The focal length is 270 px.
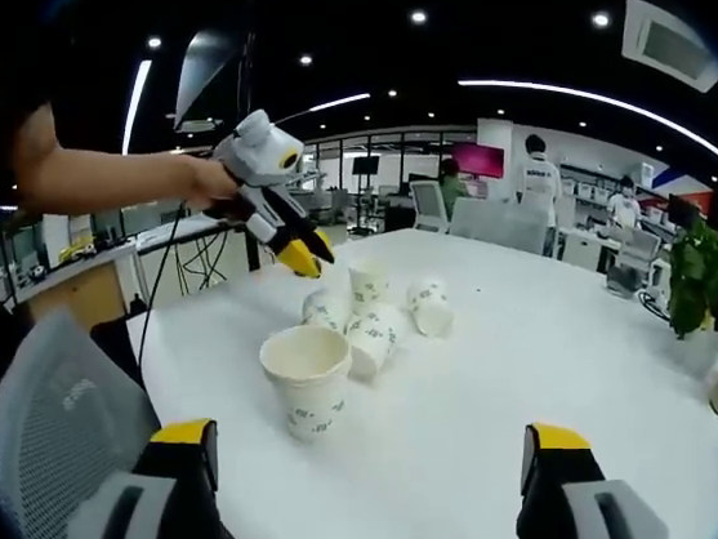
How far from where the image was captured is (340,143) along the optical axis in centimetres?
539.1

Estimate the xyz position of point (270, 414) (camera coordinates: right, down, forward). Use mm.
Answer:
(-95, 149, 245)

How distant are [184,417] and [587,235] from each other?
10.353 feet

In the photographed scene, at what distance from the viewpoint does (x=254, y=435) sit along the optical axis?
215mm

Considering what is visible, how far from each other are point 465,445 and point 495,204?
1.09m

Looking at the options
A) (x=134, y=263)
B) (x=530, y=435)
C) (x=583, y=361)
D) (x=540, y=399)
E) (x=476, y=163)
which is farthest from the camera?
(x=476, y=163)

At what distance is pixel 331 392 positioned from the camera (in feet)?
0.67

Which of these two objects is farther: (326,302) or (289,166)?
(326,302)

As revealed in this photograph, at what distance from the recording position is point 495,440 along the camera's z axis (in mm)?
203

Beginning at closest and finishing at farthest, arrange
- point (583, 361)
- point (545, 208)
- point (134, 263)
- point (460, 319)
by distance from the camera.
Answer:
point (583, 361) < point (460, 319) < point (134, 263) < point (545, 208)

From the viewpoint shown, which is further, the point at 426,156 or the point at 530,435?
the point at 426,156

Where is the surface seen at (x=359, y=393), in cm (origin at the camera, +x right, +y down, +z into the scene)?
(-0.1, 13.7, 27.9)

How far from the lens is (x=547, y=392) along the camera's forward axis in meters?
0.25

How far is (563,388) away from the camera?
0.25 metres

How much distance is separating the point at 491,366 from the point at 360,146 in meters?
5.73

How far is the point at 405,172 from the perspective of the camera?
5.29 m

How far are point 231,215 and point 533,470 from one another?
1.232 feet

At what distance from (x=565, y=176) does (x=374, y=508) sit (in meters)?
5.24

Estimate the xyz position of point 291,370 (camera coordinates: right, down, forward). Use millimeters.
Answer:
(-64, 94, 238)

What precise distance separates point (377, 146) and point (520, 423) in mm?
5827

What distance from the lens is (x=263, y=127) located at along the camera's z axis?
0.837 feet

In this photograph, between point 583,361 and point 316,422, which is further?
point 583,361

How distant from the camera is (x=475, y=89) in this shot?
342.1 centimetres
